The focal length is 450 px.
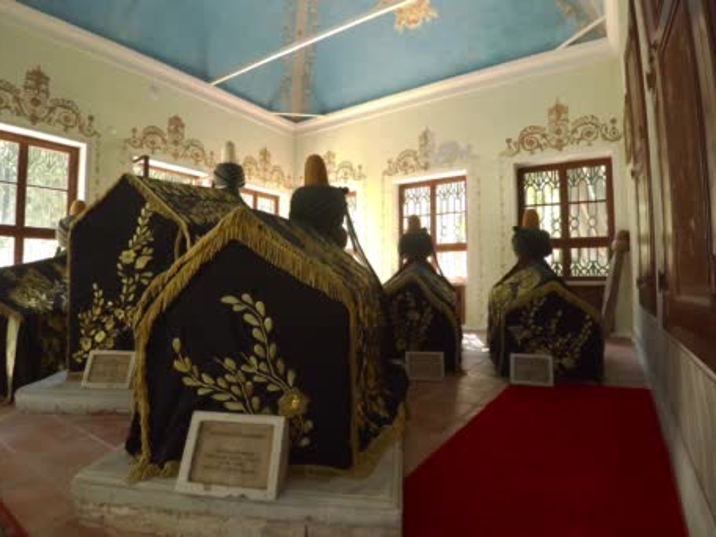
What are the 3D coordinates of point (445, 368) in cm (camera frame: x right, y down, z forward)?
(67, 78, 356)

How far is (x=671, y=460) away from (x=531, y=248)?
2183 millimetres

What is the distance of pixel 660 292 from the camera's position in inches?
91.8

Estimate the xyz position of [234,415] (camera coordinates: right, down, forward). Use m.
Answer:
(-0.37, 0.43, 1.28)

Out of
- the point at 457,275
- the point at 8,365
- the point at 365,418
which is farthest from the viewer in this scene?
the point at 457,275

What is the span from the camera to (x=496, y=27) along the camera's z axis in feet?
23.0

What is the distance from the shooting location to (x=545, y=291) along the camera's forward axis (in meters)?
3.21

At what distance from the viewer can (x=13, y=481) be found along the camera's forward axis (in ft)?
4.81

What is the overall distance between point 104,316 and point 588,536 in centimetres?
241

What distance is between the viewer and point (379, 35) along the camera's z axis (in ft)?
25.1

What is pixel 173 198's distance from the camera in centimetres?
239

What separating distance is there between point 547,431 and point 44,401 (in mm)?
2601

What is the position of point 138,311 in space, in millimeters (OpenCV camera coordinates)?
(-691, 136, 1341)

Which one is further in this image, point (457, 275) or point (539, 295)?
point (457, 275)

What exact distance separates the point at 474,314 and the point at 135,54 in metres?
6.58

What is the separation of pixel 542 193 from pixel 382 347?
5.99 meters

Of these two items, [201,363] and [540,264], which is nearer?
[201,363]

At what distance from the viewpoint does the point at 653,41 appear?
6.12ft

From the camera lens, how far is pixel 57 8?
5.38 m

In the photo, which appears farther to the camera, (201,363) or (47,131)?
(47,131)

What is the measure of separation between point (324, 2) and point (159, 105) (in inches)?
128

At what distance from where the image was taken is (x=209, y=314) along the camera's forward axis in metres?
1.35

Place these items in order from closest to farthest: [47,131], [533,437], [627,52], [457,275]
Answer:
[533,437]
[627,52]
[47,131]
[457,275]
